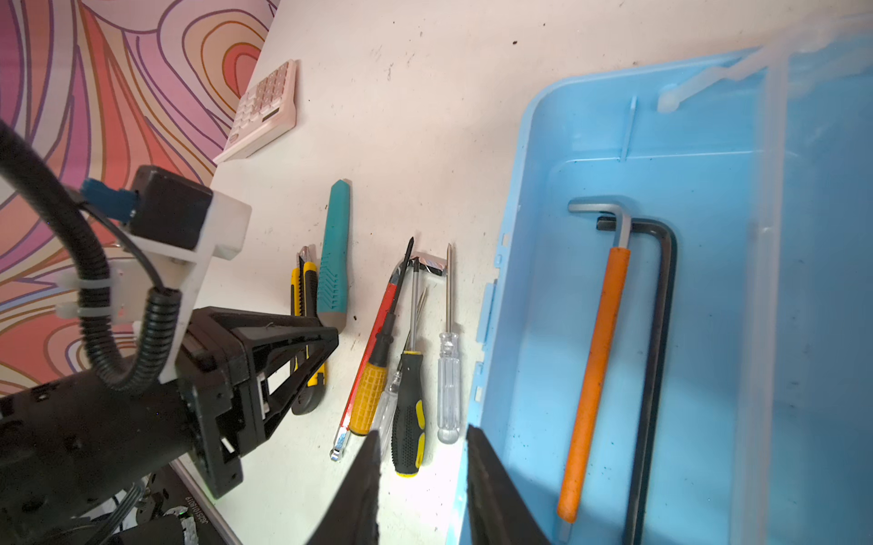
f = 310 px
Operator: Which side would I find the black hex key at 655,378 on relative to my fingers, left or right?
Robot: right
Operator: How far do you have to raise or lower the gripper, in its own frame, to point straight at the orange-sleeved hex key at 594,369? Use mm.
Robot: 47 millimeters down
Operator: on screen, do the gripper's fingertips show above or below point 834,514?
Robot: above
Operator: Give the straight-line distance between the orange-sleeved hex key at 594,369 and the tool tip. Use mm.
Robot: 143 millimeters
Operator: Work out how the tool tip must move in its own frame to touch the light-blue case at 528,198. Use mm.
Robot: 71 millimeters right / 39 millimeters up / 129 millimeters forward
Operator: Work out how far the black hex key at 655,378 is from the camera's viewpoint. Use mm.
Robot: 179 millimeters
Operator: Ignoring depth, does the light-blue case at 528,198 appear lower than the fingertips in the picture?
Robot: no
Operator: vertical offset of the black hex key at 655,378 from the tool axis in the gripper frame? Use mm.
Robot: 45 millimeters down
